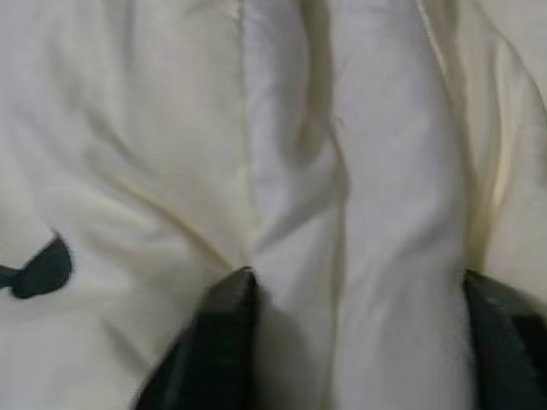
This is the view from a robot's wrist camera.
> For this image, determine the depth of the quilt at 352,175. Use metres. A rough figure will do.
~0.11 m.
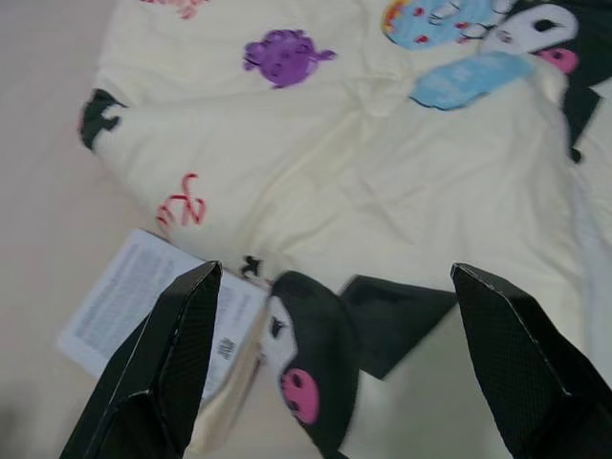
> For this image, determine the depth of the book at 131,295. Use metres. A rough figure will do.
~0.39 m.
